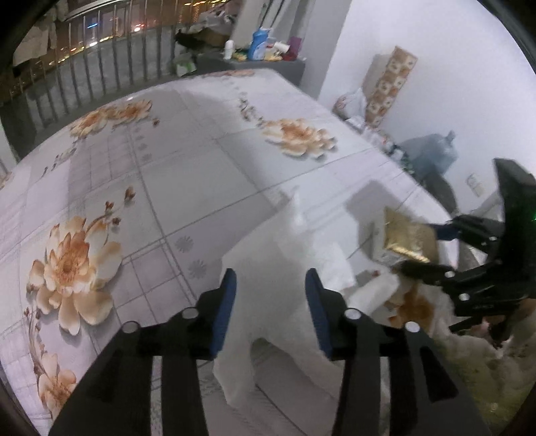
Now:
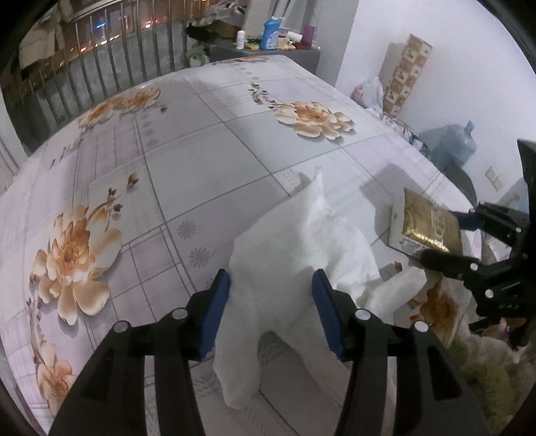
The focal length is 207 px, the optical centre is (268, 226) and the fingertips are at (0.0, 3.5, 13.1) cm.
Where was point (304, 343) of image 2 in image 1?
[294, 345]
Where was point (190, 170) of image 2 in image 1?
[184, 187]
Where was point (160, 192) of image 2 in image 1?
[157, 207]
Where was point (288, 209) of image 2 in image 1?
[275, 223]
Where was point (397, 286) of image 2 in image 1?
[372, 290]
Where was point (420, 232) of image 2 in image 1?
[400, 246]
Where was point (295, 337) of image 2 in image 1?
[285, 340]
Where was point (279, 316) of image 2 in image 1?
[269, 321]
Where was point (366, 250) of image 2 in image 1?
[343, 260]
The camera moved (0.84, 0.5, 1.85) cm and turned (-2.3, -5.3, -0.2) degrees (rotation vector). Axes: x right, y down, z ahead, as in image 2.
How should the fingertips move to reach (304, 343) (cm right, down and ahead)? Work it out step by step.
Match in image 1: (294, 345)
Lens distortion: too large to triangulate
Depth by eye ≈ 11.1 cm
Right of the camera ≈ 2.2 cm
Down from the camera ≈ 7.1 cm
From the fingertips = (right, down, depth) - fingertips = (2.2, 7.1, 11.1) - (0.0, 3.5, 13.1) = (2.2, 3.6, -2.0) cm
Between the fingers? no
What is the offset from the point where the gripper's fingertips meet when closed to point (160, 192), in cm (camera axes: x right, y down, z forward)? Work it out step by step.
Match in image 1: (157, 207)
Lens distortion: large, but it has little effect on this depth
Without the rotation = (157, 207) rotated by (2.3, 5.3, 0.2) degrees = (180, 199)
Parallax in x = 180 - 160 = 20 px
Pixels from centre = 180 - 268 = -88 px
Depth = (focal length × move right - pixels from centre × move ahead) / parallax = (207 × 0.84 - (-88) × 1.85) / 20 = (173.88 - (-162.8)) / 20 = 336.68 / 20 = 16.8 cm
Right of the camera ≈ -9.7 cm
Down from the camera ≈ -3.1 cm
From the fingertips = (right, down, depth) - fingertips = (-9.7, -3.1, 16.8) - (0.0, 3.5, 13.1) = (-9.7, -6.6, 3.7) cm
Between the fingers? no
